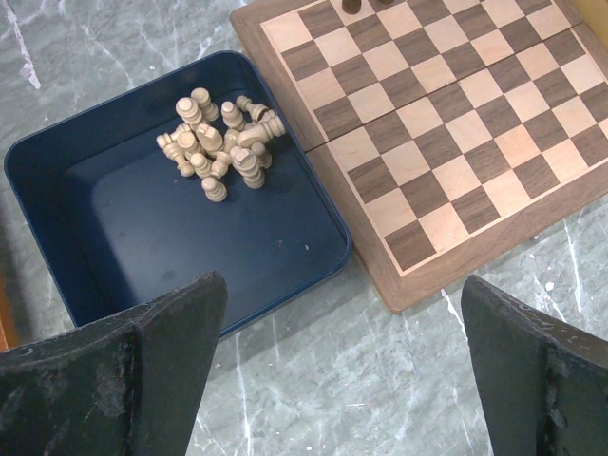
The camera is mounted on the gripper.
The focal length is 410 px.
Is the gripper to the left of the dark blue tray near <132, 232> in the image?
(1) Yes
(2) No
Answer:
(2)
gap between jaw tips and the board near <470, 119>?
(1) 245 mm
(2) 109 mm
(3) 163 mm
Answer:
(1)
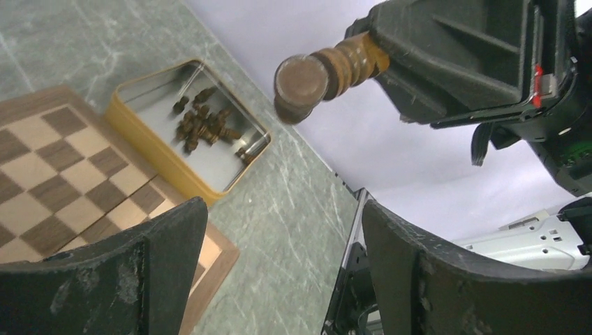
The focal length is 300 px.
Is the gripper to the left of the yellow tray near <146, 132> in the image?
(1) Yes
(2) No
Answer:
(2)
